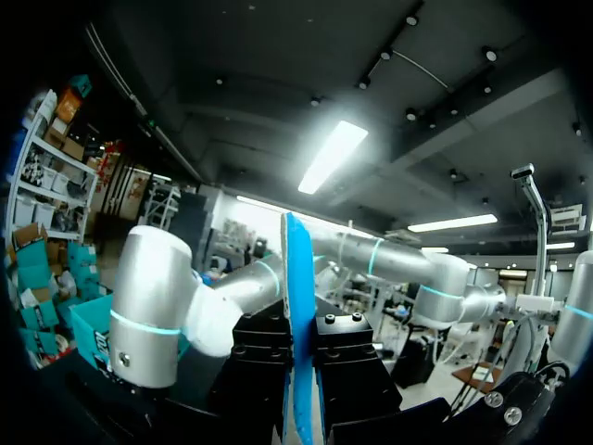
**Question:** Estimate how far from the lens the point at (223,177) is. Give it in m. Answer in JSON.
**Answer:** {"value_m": 4.5}

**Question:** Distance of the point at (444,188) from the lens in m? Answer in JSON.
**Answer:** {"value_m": 2.6}

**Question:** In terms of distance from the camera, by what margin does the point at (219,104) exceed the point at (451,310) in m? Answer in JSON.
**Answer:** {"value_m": 2.0}

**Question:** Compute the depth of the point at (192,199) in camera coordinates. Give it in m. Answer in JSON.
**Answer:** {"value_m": 1.7}

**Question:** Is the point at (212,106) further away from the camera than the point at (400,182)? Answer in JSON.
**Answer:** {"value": false}

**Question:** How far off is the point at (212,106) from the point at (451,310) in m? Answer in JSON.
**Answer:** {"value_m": 3.4}

